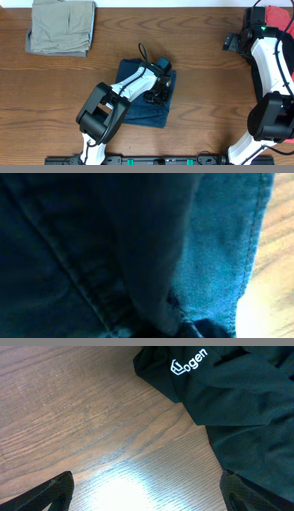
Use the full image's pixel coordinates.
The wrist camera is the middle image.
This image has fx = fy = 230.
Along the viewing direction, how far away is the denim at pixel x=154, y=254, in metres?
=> 0.081
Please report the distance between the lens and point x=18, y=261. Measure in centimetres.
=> 7.6
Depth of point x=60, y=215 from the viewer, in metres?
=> 0.072
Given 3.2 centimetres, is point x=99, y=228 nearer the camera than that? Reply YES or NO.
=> NO
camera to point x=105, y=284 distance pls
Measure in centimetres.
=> 8.9
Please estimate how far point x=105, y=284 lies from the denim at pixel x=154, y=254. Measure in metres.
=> 0.023
